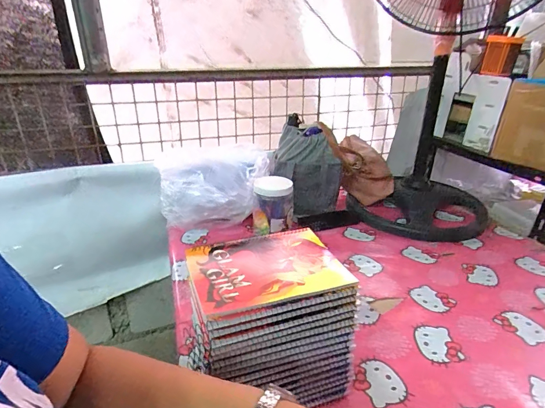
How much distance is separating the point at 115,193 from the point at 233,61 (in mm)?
573

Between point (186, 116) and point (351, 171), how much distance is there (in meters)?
0.521

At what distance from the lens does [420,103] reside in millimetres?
1204

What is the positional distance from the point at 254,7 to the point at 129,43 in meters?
0.447

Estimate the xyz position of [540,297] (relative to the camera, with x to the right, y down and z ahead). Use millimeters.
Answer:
(545, 189, 712)

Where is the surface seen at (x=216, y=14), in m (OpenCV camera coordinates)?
(-0.189, -0.641, 1.184)

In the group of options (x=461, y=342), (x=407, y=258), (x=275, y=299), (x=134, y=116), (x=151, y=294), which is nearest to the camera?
(x=275, y=299)

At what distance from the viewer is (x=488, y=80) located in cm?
101.2

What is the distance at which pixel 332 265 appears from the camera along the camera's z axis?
487mm

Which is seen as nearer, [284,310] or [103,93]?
[284,310]

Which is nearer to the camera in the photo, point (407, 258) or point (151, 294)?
point (407, 258)

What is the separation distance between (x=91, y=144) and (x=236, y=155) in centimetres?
40.0

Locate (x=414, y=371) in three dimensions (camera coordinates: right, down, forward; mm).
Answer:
(223, 262, 549)

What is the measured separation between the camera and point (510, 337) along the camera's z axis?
61.6 cm

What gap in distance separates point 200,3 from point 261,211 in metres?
0.679

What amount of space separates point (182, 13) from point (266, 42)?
29.6 cm

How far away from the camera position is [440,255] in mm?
844

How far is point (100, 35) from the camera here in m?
0.817

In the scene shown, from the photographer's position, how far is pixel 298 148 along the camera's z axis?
99.0 cm

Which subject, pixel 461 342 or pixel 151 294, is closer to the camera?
pixel 461 342

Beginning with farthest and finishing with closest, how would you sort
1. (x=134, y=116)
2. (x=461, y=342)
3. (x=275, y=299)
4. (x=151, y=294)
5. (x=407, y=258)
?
(x=151, y=294) → (x=134, y=116) → (x=407, y=258) → (x=461, y=342) → (x=275, y=299)

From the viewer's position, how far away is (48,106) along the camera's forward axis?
2.962 feet

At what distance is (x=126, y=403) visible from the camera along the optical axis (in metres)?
0.310
